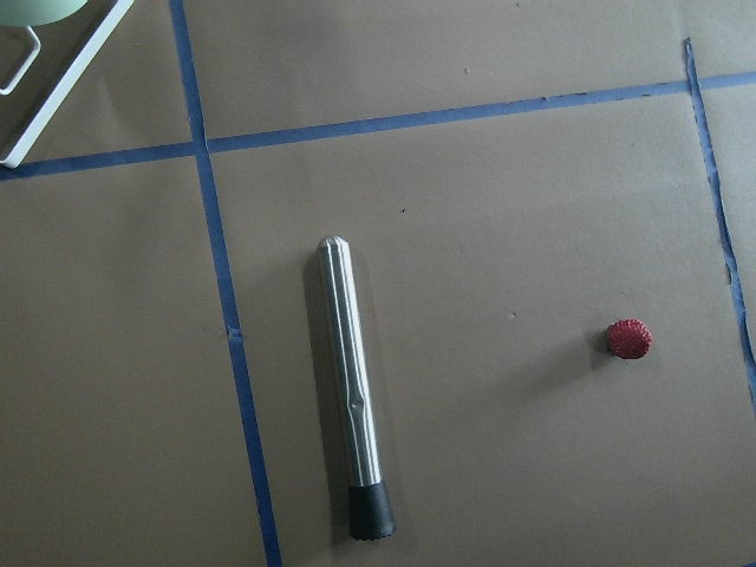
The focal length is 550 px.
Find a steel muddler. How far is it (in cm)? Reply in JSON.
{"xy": [352, 391], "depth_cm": 38.0}
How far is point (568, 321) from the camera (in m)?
0.425
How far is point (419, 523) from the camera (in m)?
0.396
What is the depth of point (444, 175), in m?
0.417
